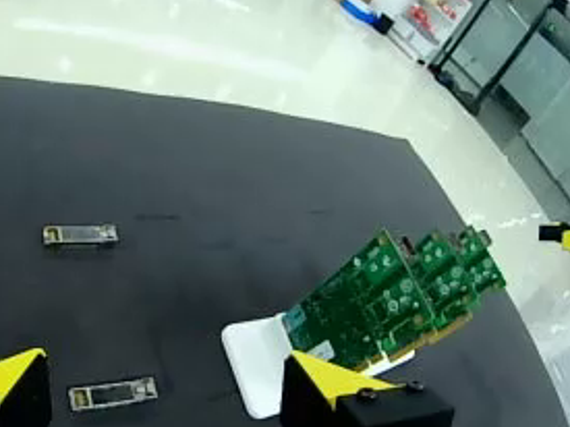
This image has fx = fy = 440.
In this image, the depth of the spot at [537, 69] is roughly 5.01 m.
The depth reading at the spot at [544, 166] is 4.99 m.
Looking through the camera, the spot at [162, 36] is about 2.40 m away.
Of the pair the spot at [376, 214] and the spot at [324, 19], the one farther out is the spot at [324, 19].
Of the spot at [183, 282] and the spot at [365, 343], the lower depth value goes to the spot at [365, 343].
